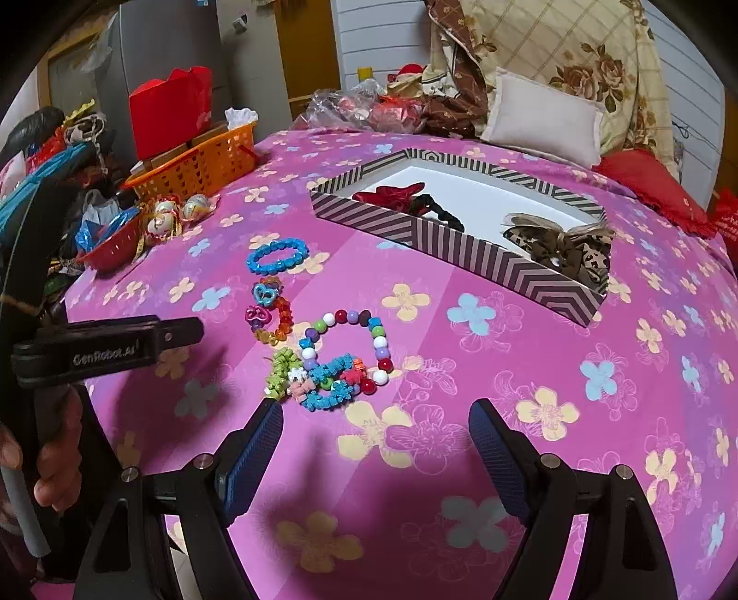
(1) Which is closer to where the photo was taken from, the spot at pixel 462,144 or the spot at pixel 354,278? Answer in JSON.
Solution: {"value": "spot at pixel 354,278"}
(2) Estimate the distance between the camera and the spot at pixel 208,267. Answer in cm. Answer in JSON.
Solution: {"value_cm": 29.5}
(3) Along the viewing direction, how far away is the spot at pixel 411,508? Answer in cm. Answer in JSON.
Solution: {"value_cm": 12.8}
